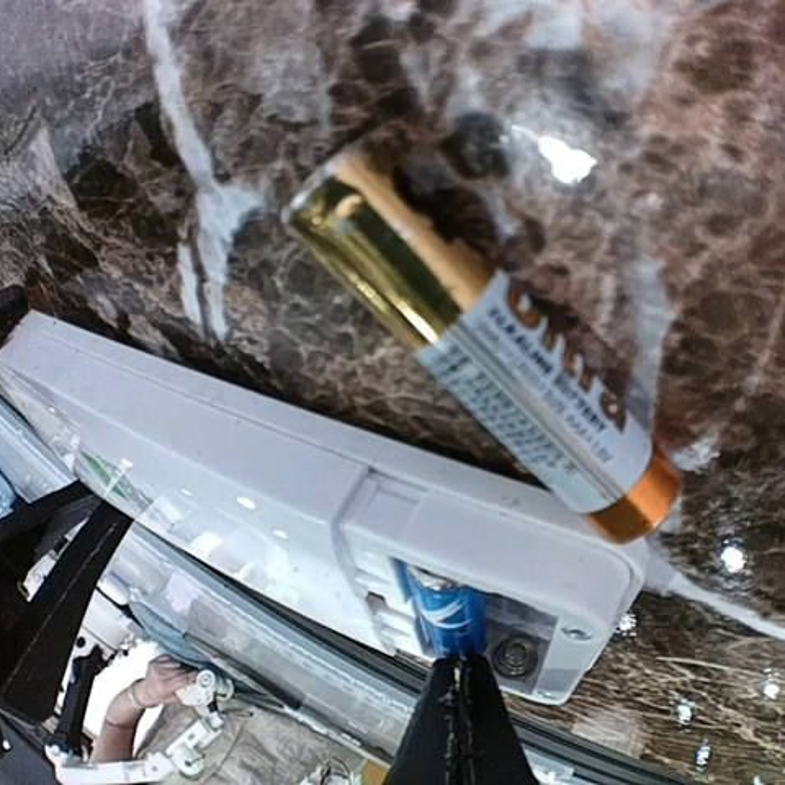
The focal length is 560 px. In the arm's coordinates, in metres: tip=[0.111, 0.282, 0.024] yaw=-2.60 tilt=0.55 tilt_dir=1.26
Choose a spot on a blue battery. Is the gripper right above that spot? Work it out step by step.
Blue battery: at (452, 609)
Spot straight below the gripper: (490, 614)
Gap right in the picture ≈ -0.001 m
Gap up in the picture ≈ 0.031 m
Picture right, in the arm's axes = (cos(yaw), sin(yaw)) = (cos(-2.60), sin(-2.60)) = (-0.857, -0.516)
Picture up, in the arm's axes = (-sin(yaw), cos(yaw)) = (0.516, -0.857)
Move = gap right * picture right + gap up * picture up = -0.001 * (-0.857, -0.516) + 0.031 * (0.516, -0.857) = (0.017, -0.026) m
Goal = tip + move = (0.111, 0.282) + (0.017, -0.026) = (0.128, 0.256) m
Distance to move = sqrt(0.017^2 + (-0.026)^2) = 0.031 m
Lined up (within 0.02 m)? 0.031 >= 0.02, so no
